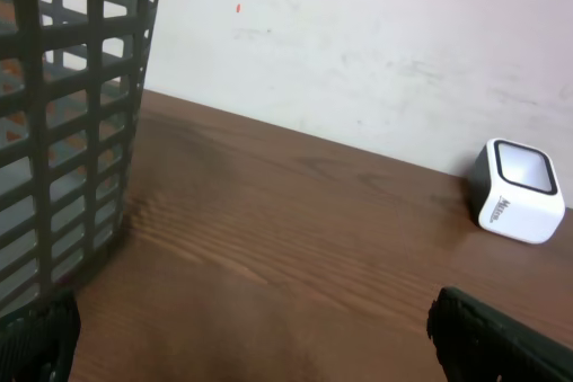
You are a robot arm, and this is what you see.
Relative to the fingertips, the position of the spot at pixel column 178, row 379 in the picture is lower.
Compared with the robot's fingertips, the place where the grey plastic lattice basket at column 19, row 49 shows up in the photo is higher.
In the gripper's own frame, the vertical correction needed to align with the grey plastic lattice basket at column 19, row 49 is 2.2 in up.
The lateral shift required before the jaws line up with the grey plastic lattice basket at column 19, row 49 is 3.4 in left.
